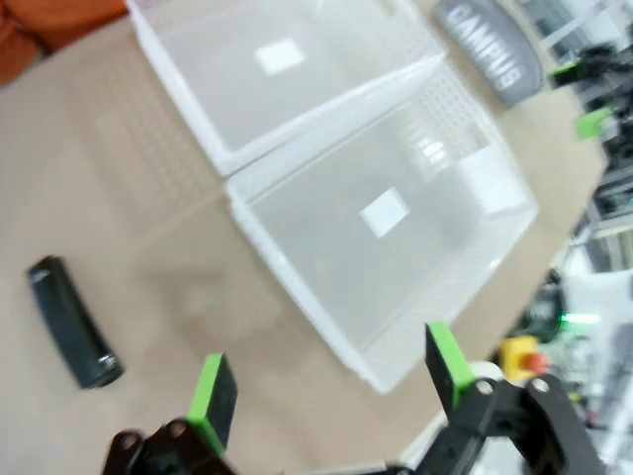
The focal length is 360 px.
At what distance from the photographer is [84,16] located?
1.022 feet

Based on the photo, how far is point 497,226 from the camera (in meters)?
0.407

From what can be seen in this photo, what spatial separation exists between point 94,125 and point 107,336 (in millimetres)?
204

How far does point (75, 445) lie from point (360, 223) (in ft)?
1.202

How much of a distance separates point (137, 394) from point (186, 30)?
1.249 ft

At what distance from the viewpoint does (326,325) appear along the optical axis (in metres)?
0.274

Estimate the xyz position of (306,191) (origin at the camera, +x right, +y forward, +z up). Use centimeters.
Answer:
(-1.2, 35.7, 5.2)

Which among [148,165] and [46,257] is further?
[148,165]

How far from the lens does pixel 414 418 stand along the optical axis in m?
0.367

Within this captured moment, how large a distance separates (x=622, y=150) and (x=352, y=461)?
265.4 centimetres

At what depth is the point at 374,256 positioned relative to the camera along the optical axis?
0.373 meters

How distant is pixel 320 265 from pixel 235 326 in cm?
10.1

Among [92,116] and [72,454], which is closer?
[72,454]

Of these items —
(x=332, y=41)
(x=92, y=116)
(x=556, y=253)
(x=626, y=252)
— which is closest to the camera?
(x=92, y=116)

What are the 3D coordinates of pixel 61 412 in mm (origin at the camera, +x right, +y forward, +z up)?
(-235, 243, -155)

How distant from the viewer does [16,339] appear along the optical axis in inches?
9.38

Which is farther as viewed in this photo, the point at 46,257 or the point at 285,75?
the point at 285,75

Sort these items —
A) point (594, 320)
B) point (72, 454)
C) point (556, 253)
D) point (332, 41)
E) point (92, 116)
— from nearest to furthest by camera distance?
point (72, 454) < point (92, 116) < point (332, 41) < point (556, 253) < point (594, 320)

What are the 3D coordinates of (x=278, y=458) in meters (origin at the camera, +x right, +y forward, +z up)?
(-0.039, 0.309, -0.212)

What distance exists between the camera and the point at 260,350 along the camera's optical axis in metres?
0.321

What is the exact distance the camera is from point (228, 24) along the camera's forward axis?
1.165ft

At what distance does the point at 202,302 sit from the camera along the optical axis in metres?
0.310

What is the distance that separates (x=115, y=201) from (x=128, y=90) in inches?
4.71
